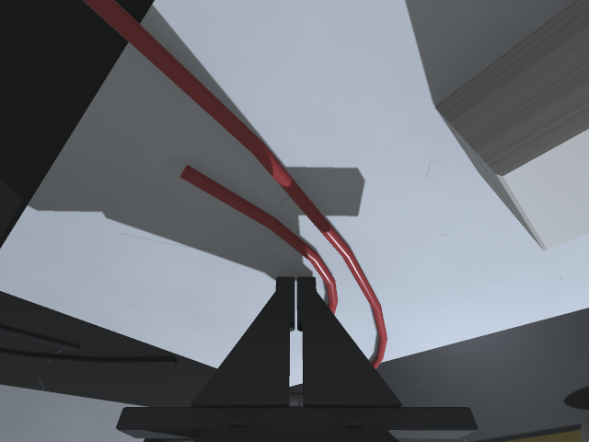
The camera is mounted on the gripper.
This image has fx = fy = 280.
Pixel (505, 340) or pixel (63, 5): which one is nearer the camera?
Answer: pixel (63, 5)
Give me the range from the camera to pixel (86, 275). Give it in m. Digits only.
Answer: 0.135
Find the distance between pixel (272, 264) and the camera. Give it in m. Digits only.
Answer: 0.126
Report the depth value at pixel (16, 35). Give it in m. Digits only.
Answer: 0.069
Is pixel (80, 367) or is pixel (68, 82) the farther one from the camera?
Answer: pixel (80, 367)
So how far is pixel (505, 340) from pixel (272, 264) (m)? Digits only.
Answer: 0.166
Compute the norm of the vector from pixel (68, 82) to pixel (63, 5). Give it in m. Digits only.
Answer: 0.019
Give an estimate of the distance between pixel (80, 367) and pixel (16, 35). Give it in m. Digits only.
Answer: 0.253
